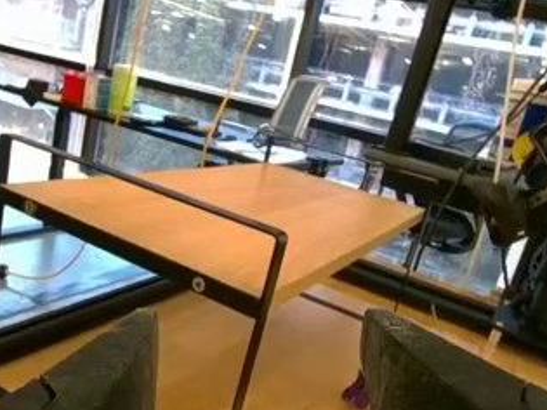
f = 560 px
**Question:** Point x=240, y=72 is how far from the camera?
**Answer:** 3.41 m.

**Question:** Point x=325, y=13 is how far from the camera?
**Answer:** 3.30 m.

**Question:** Point x=115, y=105 is how far from the camera?
**Answer:** 2.32 m.

**Question:** Point x=177, y=350 is how far from the camera?
**Answer:** 0.48 m.

**Question:** Point x=141, y=237 is how far from the camera?
**Answer:** 0.30 m.

**Question:** Point x=488, y=146 is how far from the camera?
**Answer:** 1.22 m.

